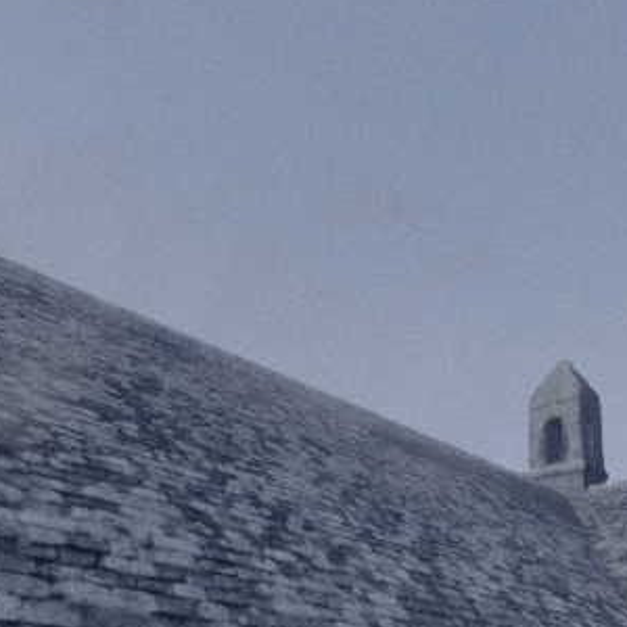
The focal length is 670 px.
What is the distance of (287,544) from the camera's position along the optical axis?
6332 millimetres

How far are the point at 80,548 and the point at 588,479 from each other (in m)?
15.0

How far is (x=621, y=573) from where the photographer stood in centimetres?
1172

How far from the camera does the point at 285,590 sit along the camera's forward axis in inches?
218

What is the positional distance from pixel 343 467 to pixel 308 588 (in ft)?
12.5

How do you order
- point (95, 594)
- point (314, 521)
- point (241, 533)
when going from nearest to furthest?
point (95, 594)
point (241, 533)
point (314, 521)

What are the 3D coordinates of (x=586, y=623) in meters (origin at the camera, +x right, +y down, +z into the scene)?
(3.90, 4.45, 8.59)

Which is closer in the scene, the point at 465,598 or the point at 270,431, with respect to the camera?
the point at 465,598

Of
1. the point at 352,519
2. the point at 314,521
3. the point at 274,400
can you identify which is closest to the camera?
the point at 314,521

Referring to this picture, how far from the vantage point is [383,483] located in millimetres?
9715

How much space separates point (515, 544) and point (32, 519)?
26.2ft

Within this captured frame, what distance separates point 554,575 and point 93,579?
7967mm

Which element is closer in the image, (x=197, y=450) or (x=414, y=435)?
(x=197, y=450)

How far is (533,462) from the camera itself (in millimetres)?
17823

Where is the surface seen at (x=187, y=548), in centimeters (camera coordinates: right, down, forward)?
(-103, 197, 540)

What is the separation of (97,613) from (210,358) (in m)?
7.28

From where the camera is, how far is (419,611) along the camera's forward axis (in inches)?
252

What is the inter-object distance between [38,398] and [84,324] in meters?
3.17

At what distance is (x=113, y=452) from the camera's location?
21.1 ft

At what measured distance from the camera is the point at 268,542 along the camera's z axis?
6183 millimetres

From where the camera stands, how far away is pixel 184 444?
7472 millimetres

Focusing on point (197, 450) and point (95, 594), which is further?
point (197, 450)

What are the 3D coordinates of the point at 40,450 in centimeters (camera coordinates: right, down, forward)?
(-227, 121, 581)
